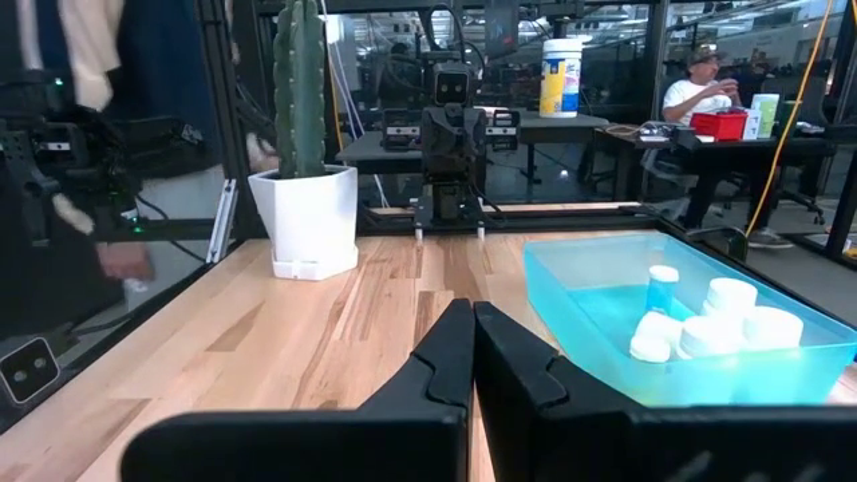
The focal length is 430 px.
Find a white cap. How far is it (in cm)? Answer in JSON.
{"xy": [650, 348], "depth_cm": 31.9}
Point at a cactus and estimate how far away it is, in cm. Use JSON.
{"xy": [299, 40], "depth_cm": 53.6}
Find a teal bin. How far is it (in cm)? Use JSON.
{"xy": [587, 273], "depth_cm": 55.2}
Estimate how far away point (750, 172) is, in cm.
241.7
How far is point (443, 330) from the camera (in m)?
0.088
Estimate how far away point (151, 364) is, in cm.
42.6
